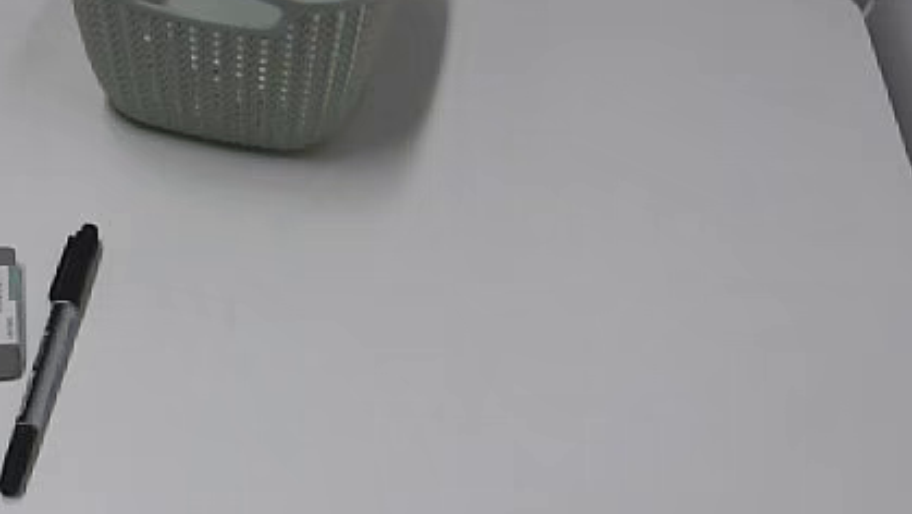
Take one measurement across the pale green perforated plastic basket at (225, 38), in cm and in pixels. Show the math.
Physical size ≈ 13.3 cm
Edge pixels: (83, 42), (377, 42)
Size in pixels = 377 - 83 = 294 px
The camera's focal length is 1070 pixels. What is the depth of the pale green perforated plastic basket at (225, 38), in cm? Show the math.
Distance = focal length × physical size / size in pixels = 1070 × 13.3 / 294 = 48.4 cm
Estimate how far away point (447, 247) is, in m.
0.486
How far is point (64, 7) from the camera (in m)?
0.577
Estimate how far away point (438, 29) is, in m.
0.593
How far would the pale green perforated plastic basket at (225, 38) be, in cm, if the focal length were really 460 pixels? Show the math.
Distance = focal length × physical size / size in pixels = 460 × 13.3 / 294 = 20.8 cm
